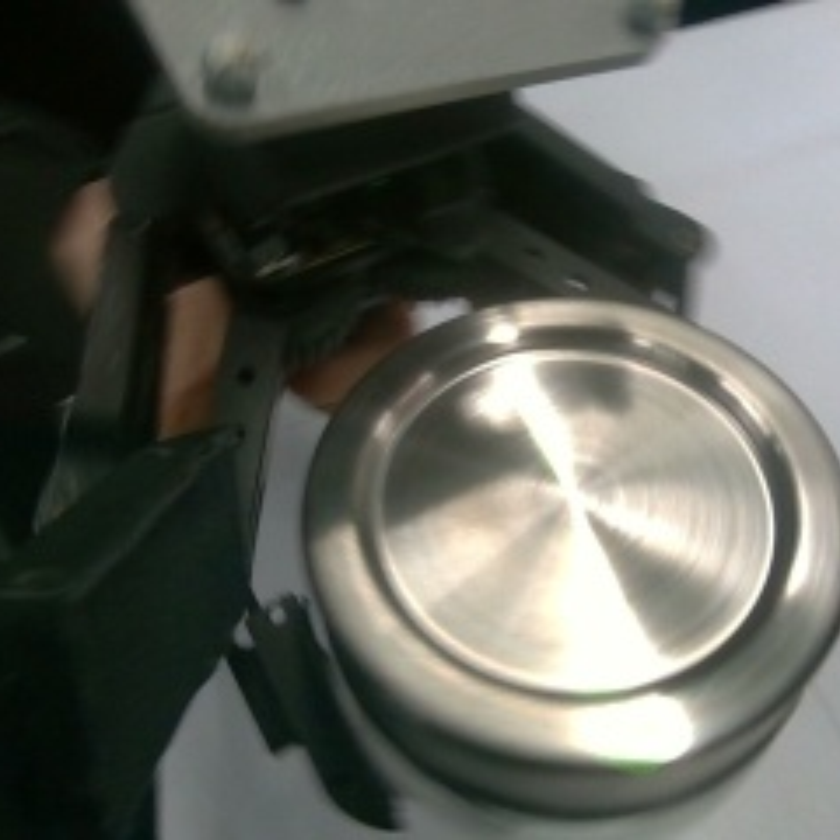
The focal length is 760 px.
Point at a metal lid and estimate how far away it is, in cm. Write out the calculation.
Position in the image: (579, 505)
Edges: (516, 306), (641, 761)
Apparent span = √((641 − 516)² + (761 − 306)²) = 472 px
True span ≈ 6.1 cm
Distance = focal length × true span ÷ apparent span = 760 × 6.1 ÷ 472 = 9.8 cm
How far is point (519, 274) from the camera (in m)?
0.136
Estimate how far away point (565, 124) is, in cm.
43.8
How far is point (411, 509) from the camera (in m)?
0.098
